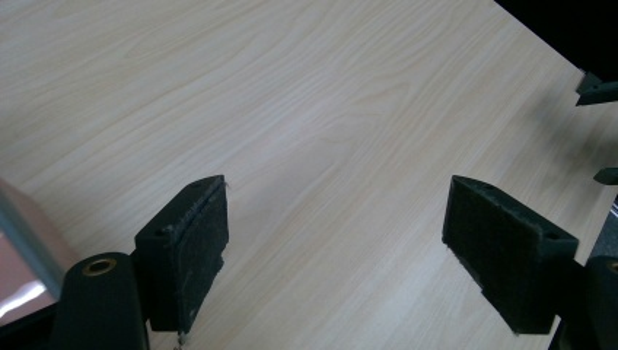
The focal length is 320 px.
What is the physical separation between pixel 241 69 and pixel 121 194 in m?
0.149

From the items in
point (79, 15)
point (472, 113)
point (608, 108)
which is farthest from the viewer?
point (608, 108)

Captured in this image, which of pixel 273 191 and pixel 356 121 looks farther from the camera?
pixel 356 121

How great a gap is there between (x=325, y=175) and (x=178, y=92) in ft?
0.476

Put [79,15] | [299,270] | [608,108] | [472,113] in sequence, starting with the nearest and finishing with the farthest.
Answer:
[299,270] < [79,15] < [472,113] < [608,108]

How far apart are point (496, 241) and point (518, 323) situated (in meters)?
0.018

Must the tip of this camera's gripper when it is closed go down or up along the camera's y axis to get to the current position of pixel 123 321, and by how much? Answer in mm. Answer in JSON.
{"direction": "down", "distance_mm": 17}

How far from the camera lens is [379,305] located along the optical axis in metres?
0.236

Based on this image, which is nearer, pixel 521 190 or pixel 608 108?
pixel 521 190

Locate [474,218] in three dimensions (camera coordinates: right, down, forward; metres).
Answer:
(0.045, 0.012, 0.085)

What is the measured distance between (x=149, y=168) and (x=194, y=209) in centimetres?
19.1

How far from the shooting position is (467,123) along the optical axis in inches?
12.84

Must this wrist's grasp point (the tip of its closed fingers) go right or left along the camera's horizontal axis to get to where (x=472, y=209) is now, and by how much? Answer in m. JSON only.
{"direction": "right", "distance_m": 0.034}

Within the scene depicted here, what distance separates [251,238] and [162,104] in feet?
0.445

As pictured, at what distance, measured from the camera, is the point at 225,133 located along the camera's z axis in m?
0.265

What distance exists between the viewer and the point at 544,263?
65 mm

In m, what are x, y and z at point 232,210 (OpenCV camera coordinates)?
(-0.057, 0.028, 0.241)

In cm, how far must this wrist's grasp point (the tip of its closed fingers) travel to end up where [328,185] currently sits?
15.3

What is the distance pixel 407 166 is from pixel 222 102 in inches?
6.91

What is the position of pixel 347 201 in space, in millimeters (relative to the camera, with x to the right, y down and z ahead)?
(33, 23, 264)

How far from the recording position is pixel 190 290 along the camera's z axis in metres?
0.072

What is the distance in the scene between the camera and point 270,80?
11.61 inches

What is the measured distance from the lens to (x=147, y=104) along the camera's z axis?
26.0cm

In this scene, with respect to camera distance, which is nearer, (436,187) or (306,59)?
(436,187)

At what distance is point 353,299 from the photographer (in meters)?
0.234

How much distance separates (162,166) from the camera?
244 millimetres

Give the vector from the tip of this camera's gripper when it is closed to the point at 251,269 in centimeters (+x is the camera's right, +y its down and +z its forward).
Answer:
(-5.1, 6.2, 11.5)
